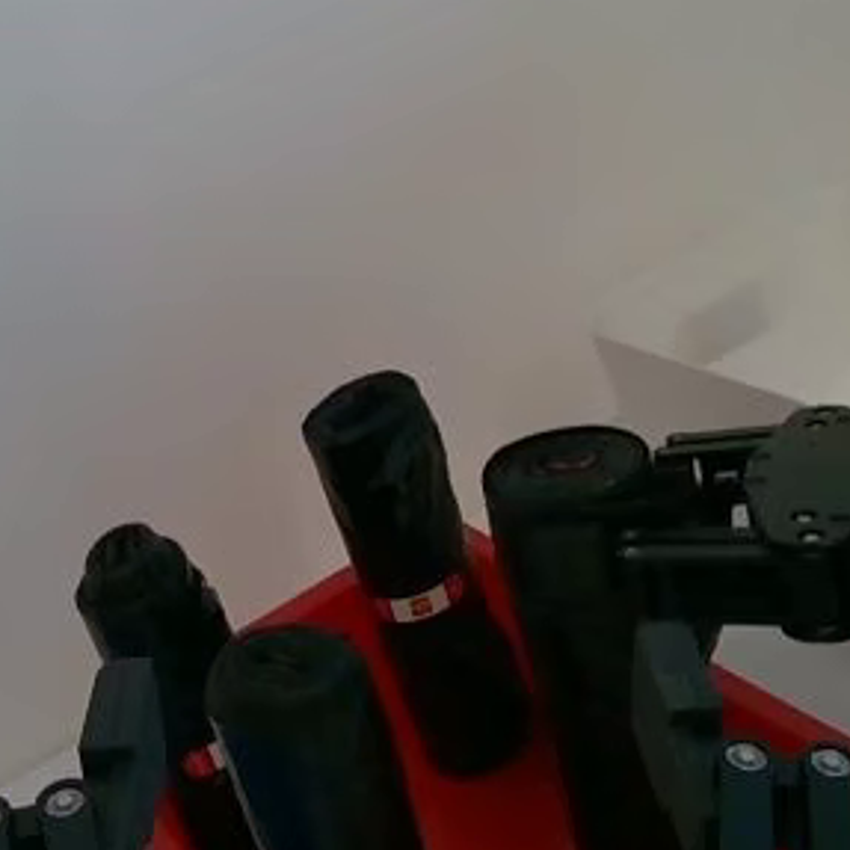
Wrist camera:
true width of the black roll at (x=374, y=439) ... 37 mm
